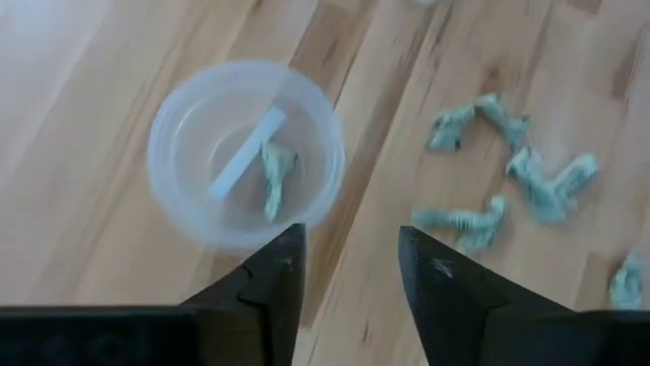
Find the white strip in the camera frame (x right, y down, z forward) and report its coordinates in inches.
-1.5, -1.9, 9.4
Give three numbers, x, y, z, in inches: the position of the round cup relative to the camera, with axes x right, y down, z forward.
-3.2, -2.1, 9.2
